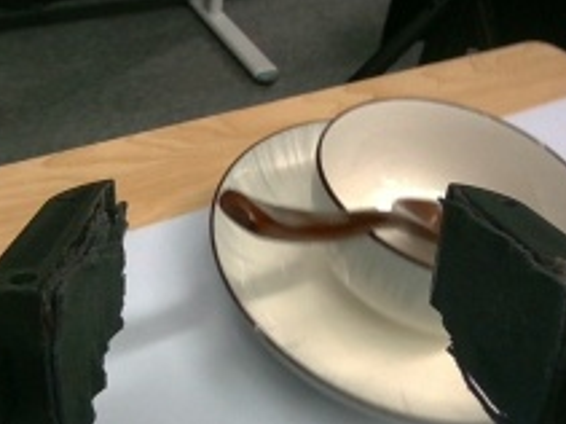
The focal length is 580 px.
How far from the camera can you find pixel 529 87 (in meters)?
0.50

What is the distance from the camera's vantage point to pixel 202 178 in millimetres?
353

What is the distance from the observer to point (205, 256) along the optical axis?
11.12 inches

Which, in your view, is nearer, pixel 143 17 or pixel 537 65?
pixel 537 65

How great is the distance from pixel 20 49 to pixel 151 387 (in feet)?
5.01

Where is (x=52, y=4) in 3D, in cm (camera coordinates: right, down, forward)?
(-71.0, -64.0, 170.9)

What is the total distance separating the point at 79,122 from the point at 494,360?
136.3 cm

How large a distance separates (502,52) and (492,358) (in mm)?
509

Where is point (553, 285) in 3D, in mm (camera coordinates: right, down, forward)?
(34, 9, 78)

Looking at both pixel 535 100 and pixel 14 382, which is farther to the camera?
pixel 535 100

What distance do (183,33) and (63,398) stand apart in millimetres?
1752

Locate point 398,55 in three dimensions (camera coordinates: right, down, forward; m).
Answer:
(0.270, -0.375, 1.415)

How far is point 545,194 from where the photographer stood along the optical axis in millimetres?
262

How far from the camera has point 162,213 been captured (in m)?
0.33

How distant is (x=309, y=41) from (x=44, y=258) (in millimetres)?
1777

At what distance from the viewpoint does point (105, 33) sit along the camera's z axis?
5.379 feet

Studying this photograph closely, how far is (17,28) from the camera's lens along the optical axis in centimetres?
157.8

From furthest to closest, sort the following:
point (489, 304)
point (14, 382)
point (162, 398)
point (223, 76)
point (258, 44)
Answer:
point (258, 44) → point (223, 76) → point (162, 398) → point (489, 304) → point (14, 382)

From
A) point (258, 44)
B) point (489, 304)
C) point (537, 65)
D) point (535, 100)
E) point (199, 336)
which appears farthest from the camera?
point (258, 44)

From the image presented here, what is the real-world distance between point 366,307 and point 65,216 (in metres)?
0.19

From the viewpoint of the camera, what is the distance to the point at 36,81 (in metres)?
1.42

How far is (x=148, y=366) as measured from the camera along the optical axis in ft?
0.77

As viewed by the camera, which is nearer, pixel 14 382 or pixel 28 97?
pixel 14 382
